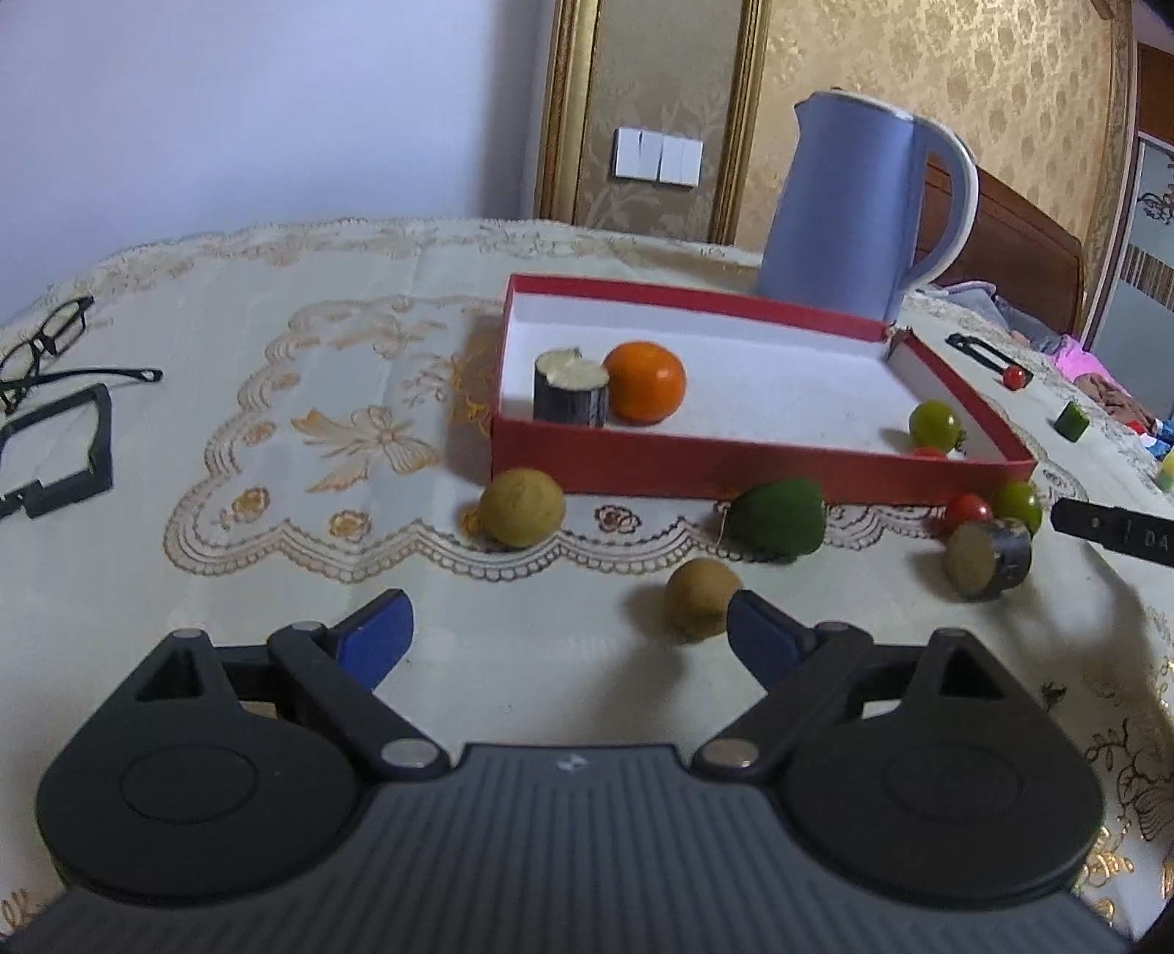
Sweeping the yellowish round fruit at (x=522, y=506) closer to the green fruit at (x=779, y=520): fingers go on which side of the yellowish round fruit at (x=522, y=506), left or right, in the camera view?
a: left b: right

a: left

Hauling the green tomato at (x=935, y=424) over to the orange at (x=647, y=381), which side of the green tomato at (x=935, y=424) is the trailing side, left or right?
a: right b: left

a: right

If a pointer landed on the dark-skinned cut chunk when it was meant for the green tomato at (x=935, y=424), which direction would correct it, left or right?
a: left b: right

b: right

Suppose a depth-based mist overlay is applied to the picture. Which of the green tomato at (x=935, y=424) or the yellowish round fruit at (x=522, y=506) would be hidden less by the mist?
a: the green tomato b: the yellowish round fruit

b: the yellowish round fruit

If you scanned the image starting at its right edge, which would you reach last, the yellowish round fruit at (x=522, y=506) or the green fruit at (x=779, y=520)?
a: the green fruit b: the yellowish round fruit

b: the yellowish round fruit

